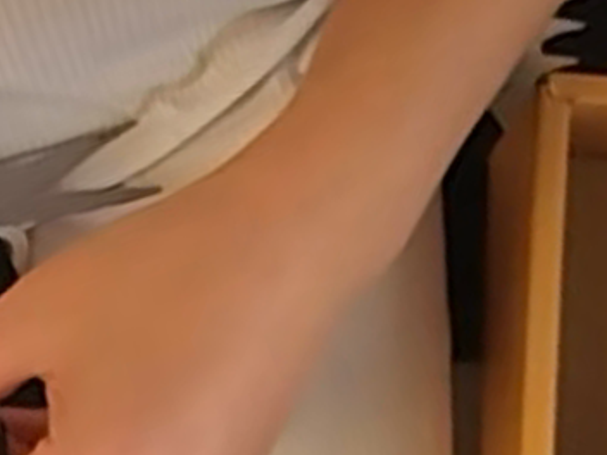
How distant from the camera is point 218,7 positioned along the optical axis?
45.1 centimetres

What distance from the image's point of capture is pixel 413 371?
496mm

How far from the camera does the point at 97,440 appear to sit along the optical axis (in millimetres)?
285

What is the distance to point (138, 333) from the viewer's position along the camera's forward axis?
29.3cm

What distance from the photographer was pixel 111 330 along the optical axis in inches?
11.52

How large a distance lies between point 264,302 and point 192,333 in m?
0.019

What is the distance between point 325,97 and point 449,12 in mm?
39

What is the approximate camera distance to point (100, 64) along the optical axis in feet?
1.466

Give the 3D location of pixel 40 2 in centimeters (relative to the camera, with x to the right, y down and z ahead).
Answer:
(-8.4, -7.2, 42.4)

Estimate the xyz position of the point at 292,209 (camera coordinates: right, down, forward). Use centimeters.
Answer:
(-0.3, -0.4, 31.2)

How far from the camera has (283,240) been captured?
309 mm

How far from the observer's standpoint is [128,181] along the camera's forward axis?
475 millimetres

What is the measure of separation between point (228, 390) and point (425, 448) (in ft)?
0.676

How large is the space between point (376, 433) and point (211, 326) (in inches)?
7.22

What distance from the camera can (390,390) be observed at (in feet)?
1.582

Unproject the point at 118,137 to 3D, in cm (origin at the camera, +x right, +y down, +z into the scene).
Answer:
(-6.6, -3.2, 47.5)
